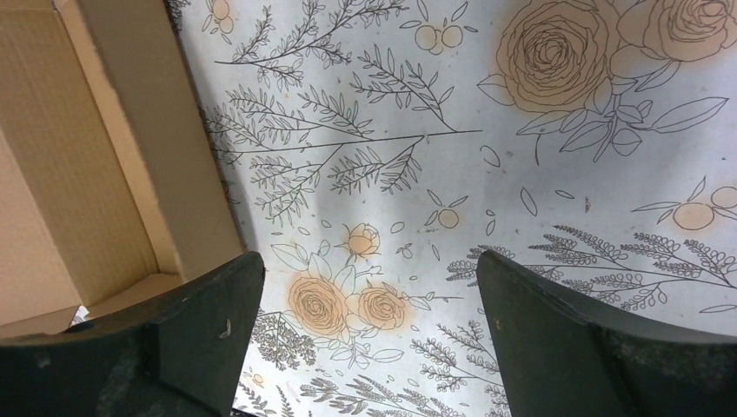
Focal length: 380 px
**Question:** How far is it, along the gripper's heading, from the fingertips to the floral cloth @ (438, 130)?
**Answer:** 1.9 inches

**Question:** Tell me the sideways distance I'd have to cover to line up with the floral cloth.
**Answer:** Right 1.1 inches

